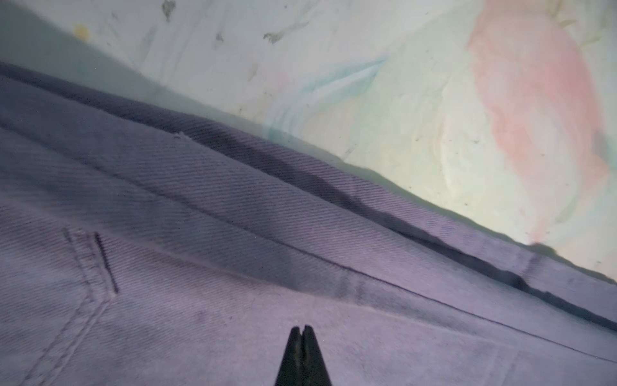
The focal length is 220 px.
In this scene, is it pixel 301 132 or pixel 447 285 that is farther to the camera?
pixel 447 285

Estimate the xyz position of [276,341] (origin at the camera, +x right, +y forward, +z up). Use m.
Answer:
(-0.015, 0.126, -0.074)

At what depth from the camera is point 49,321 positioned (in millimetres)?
94

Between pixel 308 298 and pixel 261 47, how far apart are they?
12.2 centimetres

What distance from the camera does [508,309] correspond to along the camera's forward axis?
0.154 meters

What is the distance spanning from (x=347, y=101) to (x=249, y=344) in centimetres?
13.5

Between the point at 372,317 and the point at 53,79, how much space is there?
188 mm

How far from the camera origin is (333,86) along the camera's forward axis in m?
0.109

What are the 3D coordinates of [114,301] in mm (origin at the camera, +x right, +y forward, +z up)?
(-85, 98, -41)

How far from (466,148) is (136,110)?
17.9 cm

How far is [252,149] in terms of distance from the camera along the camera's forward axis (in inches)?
4.08

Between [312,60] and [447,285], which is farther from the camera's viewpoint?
[447,285]

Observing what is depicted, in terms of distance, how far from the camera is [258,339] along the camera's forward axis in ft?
0.404

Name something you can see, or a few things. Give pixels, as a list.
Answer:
- fabric (234,267)

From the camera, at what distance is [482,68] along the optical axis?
0.126 m

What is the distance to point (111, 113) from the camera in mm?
90

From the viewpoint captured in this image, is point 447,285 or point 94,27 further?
point 447,285

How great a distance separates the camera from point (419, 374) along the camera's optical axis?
0.157m
